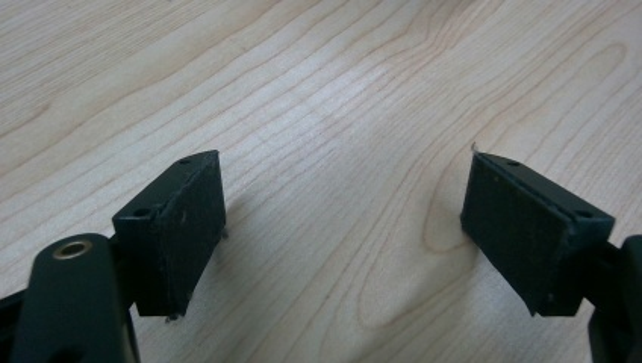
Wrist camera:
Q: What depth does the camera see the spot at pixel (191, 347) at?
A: 9.0 centimeters
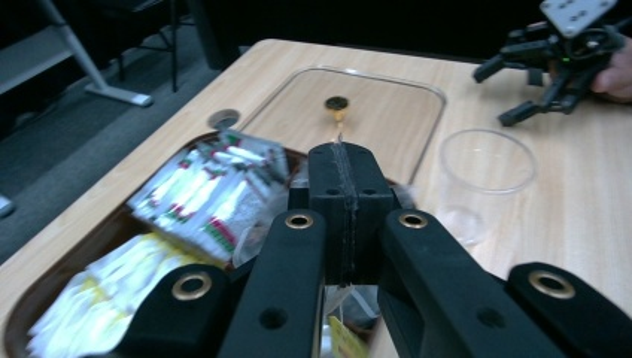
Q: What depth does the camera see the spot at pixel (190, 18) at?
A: 233.9 centimeters
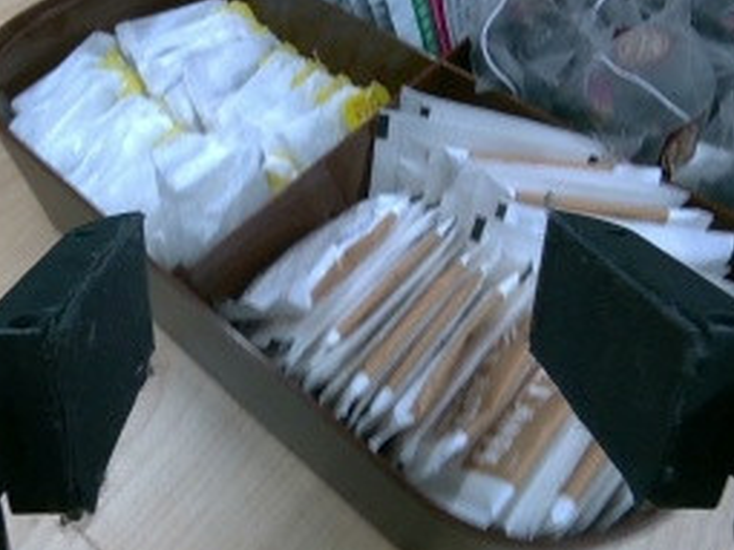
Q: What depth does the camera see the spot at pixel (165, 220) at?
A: 18.8 centimeters
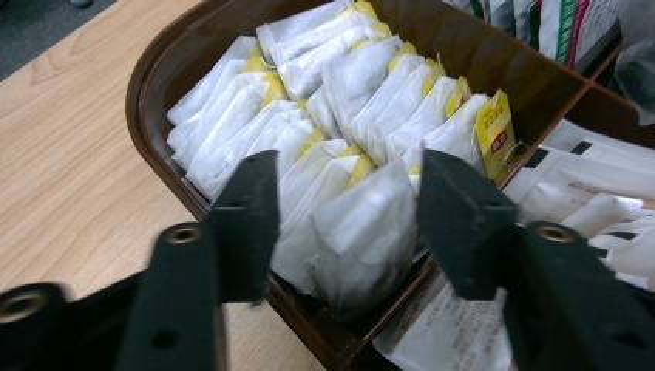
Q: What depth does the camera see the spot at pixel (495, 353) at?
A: 9.2 centimeters
